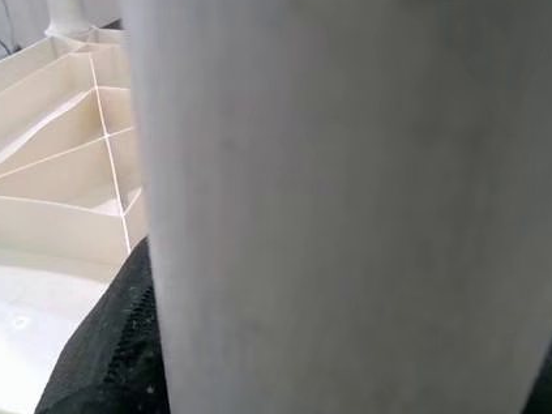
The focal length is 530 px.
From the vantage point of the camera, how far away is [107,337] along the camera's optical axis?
0.217 ft

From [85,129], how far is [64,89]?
0.236ft

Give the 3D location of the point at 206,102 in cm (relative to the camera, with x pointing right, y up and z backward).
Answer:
(-0.7, 1.0, -4.8)

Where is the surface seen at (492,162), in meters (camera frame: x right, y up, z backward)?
(0.019, 0.004, -0.047)

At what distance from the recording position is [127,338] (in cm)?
6.6

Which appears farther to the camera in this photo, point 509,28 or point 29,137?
point 29,137

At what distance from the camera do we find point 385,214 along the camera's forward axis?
5.0 cm

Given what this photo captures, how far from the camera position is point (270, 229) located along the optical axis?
5.2 centimetres

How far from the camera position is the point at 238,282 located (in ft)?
0.182

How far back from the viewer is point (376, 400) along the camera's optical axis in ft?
0.198

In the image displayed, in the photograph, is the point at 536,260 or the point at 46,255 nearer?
the point at 536,260

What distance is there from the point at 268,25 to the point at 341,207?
1.8 centimetres

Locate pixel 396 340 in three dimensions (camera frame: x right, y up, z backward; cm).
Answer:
(1.2, -1.4, -5.6)

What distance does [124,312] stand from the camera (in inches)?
2.71

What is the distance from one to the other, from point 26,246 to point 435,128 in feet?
0.913

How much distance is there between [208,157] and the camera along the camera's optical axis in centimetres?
5.1

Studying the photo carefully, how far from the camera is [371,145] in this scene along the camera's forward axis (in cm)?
4.7

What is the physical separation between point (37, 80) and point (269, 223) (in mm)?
398

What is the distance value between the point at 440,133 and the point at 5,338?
0.233m

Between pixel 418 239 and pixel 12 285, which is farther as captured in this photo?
pixel 12 285

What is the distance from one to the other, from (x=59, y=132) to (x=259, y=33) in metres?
0.341
